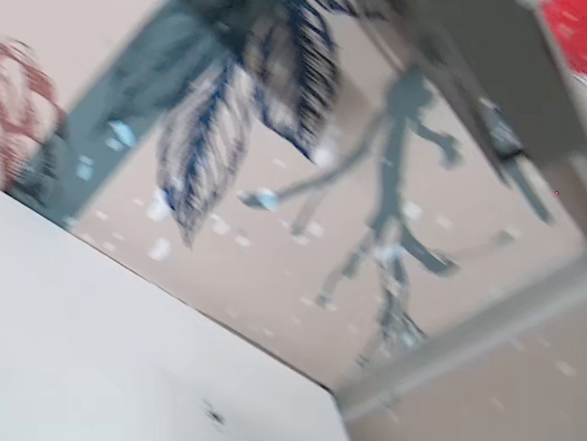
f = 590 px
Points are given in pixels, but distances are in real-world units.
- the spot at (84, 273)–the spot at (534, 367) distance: 62.3 centimetres
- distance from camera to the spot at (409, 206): 79.4 centimetres
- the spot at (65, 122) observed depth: 54.0 centimetres
